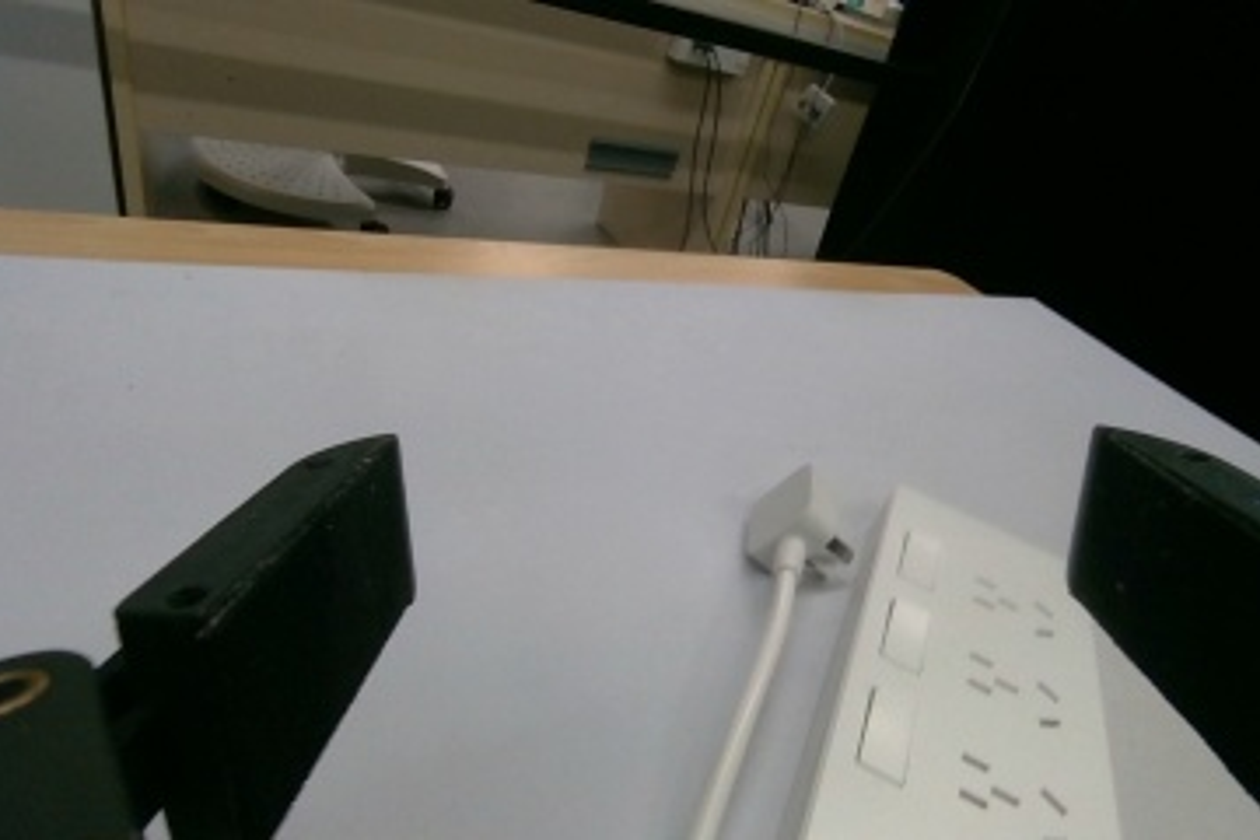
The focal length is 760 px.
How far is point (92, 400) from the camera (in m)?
0.278
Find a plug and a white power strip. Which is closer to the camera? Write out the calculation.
Plug: at (792, 512), depth ~ 28.9 cm
White power strip: at (957, 750), depth ~ 22.2 cm
Compare the depths: 22.2 < 28.9
Answer: white power strip
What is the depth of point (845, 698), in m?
0.227
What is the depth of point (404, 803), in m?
0.191
